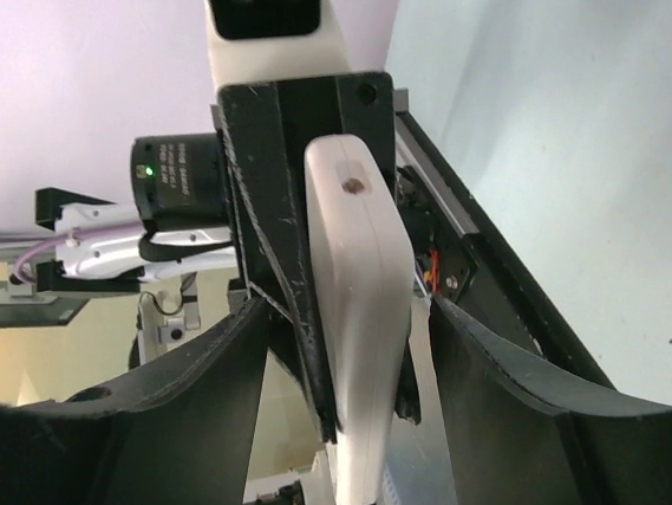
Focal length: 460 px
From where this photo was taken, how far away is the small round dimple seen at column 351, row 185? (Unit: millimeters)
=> 101 mm.
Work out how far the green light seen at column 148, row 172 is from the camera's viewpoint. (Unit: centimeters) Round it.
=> 26 cm.
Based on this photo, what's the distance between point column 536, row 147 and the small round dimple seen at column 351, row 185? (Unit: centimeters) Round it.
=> 34 cm.
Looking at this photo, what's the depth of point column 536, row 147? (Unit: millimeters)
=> 391 mm.
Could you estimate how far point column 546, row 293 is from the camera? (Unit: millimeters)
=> 394 mm.
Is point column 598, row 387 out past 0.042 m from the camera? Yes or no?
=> Yes.
